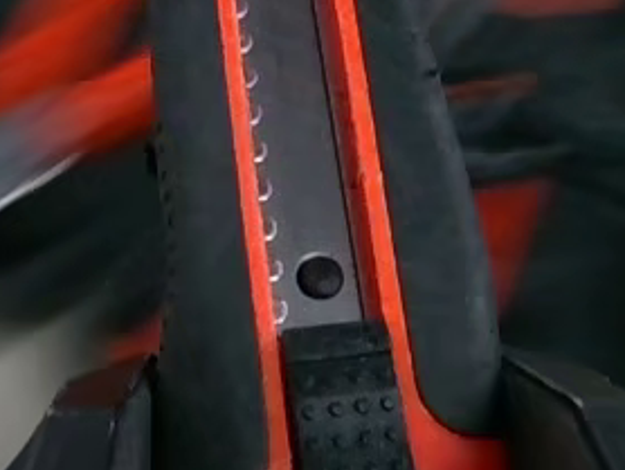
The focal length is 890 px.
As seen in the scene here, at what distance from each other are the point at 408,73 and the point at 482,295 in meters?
0.030

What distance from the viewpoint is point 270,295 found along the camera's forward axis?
0.094 m

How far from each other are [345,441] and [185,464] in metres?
0.016

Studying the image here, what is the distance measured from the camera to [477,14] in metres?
0.286

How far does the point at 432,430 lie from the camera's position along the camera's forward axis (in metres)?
0.088

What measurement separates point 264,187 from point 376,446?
1.26 inches

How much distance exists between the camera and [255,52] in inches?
4.33

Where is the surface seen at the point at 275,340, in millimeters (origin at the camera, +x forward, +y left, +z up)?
(91, 4, -11)

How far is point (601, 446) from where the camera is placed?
7.1 cm

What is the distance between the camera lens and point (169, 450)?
0.086 metres

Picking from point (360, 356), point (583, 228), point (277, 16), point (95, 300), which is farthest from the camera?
point (583, 228)

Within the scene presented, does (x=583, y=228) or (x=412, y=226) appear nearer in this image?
(x=412, y=226)

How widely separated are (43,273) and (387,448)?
0.133m

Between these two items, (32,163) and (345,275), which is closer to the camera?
(345,275)

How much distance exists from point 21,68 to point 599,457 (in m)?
0.197

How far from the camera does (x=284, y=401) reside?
8.8 cm

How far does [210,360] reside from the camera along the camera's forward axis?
89mm

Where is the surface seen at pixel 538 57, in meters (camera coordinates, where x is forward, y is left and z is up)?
(0.279, -0.067, 0.053)

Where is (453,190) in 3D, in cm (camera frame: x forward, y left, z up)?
(10.3, -1.6, 0.5)

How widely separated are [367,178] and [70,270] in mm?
117

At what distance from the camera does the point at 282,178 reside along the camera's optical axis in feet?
0.333

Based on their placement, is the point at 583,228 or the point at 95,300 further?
the point at 583,228

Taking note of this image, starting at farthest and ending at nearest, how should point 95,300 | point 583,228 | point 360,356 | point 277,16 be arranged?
point 583,228
point 95,300
point 277,16
point 360,356
